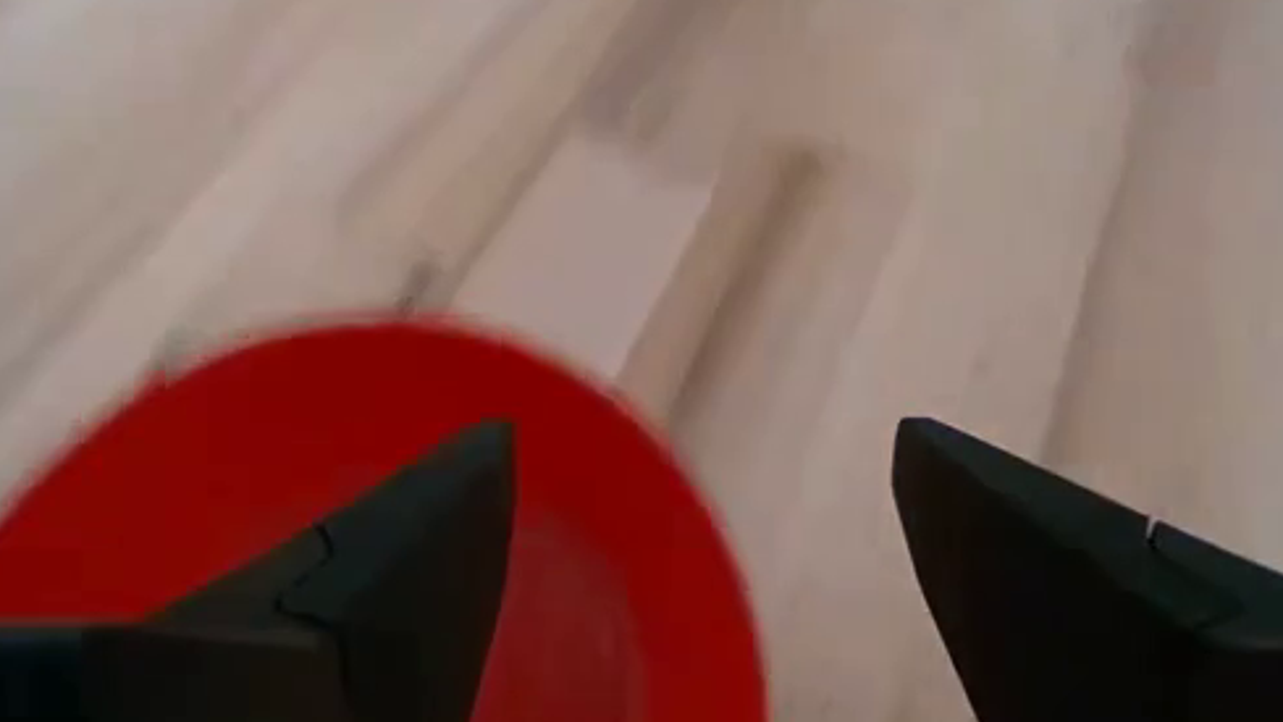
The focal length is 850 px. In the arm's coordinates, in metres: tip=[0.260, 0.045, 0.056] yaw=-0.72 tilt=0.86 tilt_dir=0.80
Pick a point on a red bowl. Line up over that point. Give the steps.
Red bowl: pixel (578, 691)
Going straight down, the gripper lands at: (666, 574)
Gap right in the image ≈ -0.016 m
Gap up in the image ≈ -0.021 m
Image right, in the arm's axes = (cos(yaw), sin(yaw)) = (cos(-0.72), sin(-0.72)) = (0.752, -0.659)
Image up, in the arm's axes = (-sin(yaw), cos(yaw)) = (0.659, 0.752)
Move = gap right × image right + gap up × image up = -0.016 × (0.752, -0.659) + (-0.021) × (0.659, 0.752) = (-0.026, -0.005) m
New position = tip + move = (0.260, 0.045) + (-0.026, -0.005) = (0.234, 0.040) m
Distance to move = √((-0.026)² + (-0.005)²) = 0.026 m
Lined up already (within 0.02 m)? 0.026 ≥ 0.02, so no
